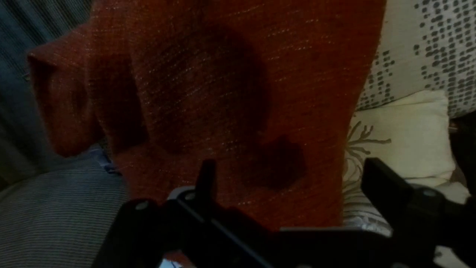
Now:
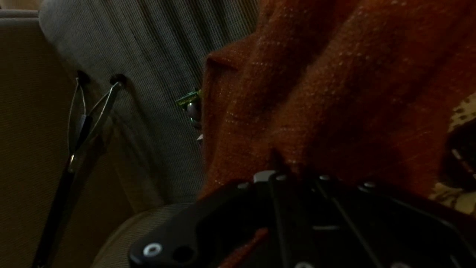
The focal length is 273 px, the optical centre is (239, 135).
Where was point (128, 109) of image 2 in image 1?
out of view
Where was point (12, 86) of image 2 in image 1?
out of view
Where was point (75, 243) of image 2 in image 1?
out of view
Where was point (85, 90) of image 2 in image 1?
out of view
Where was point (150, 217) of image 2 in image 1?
[23, 188]
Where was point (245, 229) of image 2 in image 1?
on the gripper
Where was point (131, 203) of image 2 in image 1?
[2, 175]
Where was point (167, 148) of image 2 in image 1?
[28, 120]
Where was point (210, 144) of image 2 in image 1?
[51, 129]
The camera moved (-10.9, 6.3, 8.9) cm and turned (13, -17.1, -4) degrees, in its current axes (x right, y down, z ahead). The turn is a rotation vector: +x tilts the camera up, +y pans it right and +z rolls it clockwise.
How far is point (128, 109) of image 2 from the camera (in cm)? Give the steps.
Match in image 1: out of view, so can't triangulate
Estimated depth ≈ 64.3 cm
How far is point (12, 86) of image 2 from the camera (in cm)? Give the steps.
Match in image 1: out of view, so can't triangulate
Estimated depth ≈ 57.0 cm
